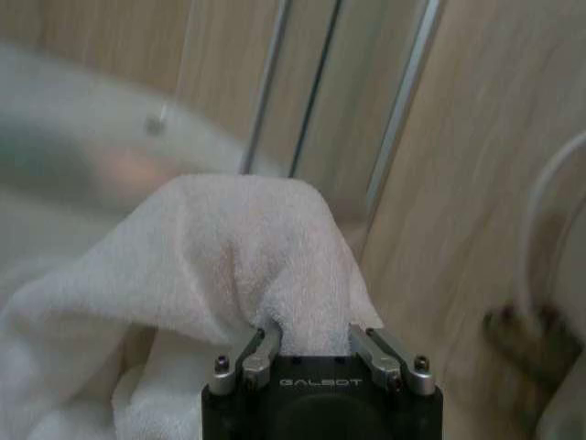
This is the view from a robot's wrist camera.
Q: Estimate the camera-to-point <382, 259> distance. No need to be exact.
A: 0.77 meters.
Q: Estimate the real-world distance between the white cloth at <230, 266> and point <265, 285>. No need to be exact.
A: 0.02 meters.
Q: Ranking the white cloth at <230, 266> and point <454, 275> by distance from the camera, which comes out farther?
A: Point <454, 275>.
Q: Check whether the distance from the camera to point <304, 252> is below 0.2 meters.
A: Yes.
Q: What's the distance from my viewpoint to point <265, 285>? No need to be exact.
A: 0.17 meters.
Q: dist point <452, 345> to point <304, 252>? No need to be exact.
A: 0.67 meters.
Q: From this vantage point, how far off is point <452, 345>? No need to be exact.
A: 0.70 meters.
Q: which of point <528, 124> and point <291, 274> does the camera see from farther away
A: Point <528, 124>.
